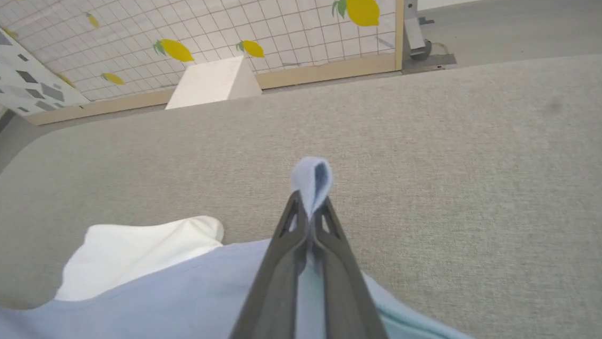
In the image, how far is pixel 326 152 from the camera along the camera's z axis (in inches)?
9.64

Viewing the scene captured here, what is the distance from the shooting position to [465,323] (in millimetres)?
148

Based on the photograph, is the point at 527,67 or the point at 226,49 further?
the point at 226,49

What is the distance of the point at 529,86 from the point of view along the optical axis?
0.770 feet

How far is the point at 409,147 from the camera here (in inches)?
8.90

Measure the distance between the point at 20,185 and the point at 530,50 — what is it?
3.797 ft

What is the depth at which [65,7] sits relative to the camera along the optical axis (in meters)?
0.73

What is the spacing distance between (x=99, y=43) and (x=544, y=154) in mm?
1139

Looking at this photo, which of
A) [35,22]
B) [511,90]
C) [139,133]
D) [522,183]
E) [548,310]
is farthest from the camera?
[35,22]

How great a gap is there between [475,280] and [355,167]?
0.378 feet

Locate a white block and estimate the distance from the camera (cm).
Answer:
[214,82], 78.2 cm

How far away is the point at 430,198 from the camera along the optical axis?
0.20 metres

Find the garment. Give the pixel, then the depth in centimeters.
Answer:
[145, 318], 17.9 centimeters

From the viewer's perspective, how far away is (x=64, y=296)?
0.709 ft

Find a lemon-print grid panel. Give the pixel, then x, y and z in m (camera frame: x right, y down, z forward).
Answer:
(225, 20), at (-0.211, -0.417, 0.726)

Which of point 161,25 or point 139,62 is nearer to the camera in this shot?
point 161,25

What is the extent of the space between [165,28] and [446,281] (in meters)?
0.92

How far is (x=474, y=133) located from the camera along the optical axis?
21.9cm

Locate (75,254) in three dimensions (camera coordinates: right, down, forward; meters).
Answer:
(-0.216, 0.081, 0.239)

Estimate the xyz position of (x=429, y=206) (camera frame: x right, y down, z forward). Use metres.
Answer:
(0.095, 0.028, 0.191)
